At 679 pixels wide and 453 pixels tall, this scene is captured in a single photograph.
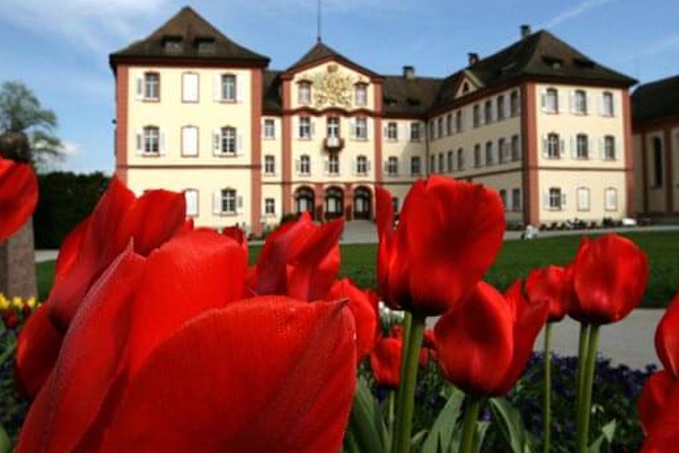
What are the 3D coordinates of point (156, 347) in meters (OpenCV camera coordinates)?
(-0.07, 0.04, 0.28)

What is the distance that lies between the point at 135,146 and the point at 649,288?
33.4 m

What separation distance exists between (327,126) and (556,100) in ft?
47.4

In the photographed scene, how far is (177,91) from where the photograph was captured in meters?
39.0

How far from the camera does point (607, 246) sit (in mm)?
1308

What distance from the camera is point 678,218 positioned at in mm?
44298

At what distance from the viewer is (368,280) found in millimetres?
10956

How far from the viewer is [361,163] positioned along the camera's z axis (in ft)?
156

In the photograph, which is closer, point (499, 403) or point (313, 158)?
point (499, 403)

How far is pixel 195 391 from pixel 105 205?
0.58 meters

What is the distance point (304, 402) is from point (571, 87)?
43882 millimetres

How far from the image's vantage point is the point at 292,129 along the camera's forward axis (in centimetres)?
4567

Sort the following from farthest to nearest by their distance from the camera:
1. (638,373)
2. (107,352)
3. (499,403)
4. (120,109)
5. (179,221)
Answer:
(120,109), (638,373), (499,403), (179,221), (107,352)

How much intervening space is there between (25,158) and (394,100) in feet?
146

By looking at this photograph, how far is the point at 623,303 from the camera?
1.28 meters

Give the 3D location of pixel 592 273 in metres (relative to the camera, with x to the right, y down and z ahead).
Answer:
(0.47, 0.09, 1.29)

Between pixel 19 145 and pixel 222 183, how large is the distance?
1286 inches

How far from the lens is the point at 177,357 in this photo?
265mm

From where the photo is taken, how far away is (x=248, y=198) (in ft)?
130

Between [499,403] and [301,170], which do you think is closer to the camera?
[499,403]

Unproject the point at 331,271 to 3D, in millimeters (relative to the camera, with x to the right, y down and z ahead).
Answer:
(-8, 59, 952)

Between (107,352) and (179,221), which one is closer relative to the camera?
(107,352)

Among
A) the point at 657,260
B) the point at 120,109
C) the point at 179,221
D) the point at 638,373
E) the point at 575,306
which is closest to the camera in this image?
the point at 179,221
